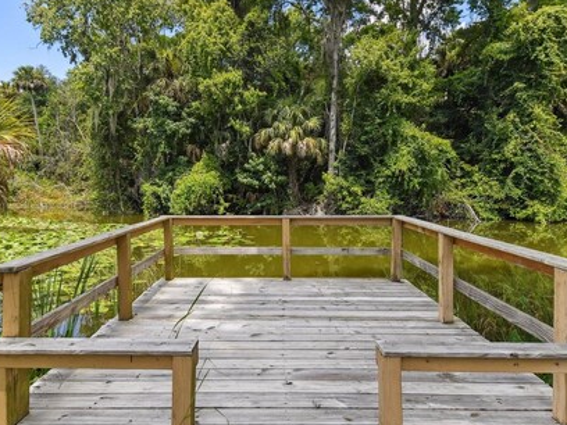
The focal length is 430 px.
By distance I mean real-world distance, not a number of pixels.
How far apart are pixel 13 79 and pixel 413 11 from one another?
83.6 ft

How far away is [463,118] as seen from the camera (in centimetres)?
1669

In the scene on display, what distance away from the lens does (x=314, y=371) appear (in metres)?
2.75

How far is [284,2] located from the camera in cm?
1568

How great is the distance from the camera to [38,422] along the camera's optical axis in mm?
2090

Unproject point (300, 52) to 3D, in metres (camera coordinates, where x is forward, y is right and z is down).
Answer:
(16.14, 0.65, -6.07)

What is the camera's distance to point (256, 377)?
266cm

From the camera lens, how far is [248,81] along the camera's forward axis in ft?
51.8

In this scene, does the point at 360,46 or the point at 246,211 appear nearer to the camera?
the point at 360,46

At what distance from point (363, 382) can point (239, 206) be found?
14622 millimetres

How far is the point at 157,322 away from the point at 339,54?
13790 millimetres

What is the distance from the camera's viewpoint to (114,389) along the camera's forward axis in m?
2.47

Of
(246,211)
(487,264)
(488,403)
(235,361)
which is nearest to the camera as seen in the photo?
(488,403)

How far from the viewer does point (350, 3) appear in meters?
15.2

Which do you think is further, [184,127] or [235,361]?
[184,127]

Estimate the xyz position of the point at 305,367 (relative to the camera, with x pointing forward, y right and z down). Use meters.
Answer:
(2.81, 0.13, 0.98)

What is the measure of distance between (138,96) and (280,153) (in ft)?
21.4

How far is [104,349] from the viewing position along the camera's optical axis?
1880mm

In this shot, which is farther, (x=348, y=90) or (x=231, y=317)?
(x=348, y=90)

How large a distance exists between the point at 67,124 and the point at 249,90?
15.7 m

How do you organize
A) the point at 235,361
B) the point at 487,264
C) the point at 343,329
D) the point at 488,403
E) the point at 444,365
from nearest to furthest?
the point at 444,365 → the point at 488,403 → the point at 235,361 → the point at 343,329 → the point at 487,264

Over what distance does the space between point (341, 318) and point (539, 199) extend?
44.1ft

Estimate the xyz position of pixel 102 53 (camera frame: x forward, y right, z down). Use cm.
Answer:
(1510, -650, -571)
